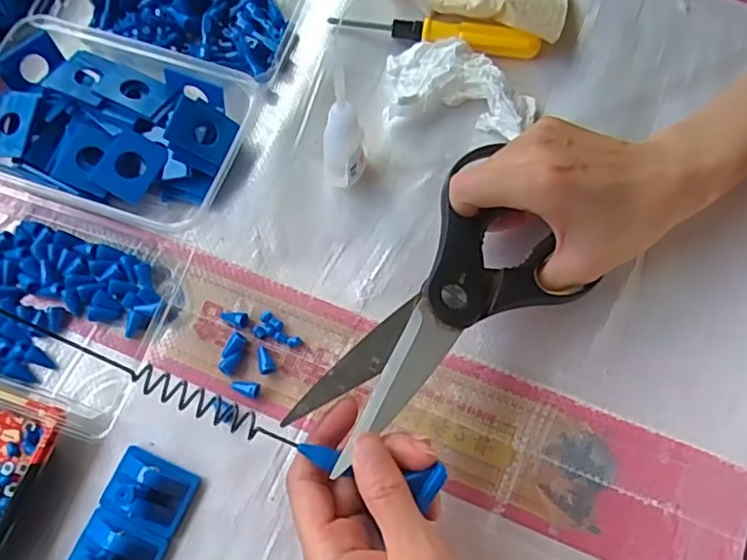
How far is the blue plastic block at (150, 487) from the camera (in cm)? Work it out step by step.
Edges: (113, 473), (187, 509)
Physical size across the line of sight ≈ 4.4 cm
Size in the image = √((187 − 113)² + (509 − 473)²) = 82 px
Focal length ≈ 600 px
Distance from the camera = focal length × physical size ÷ size in the image = 600 × 4.4 ÷ 82 = 32.2 cm
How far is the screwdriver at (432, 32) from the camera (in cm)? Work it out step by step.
Edges: (328, 17), (536, 55)
Physical size across the line of sight ≈ 14.3 cm
Size in the image = √((536 − 328)² + (55 − 17)²) = 211 px
Distance from the camera = focal length × physical size ÷ size in the image = 600 × 14.3 ÷ 211 = 40.7 cm
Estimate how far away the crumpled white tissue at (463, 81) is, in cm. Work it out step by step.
Edges: (384, 88), (535, 101)
Physical size across the line of sight ≈ 10.0 cm
Size in the image = √((535 − 384)² + (101 − 88)²) = 152 px
Distance from the camera = focal length × physical size ÷ size in the image = 600 × 10.0 ÷ 152 = 39.5 cm
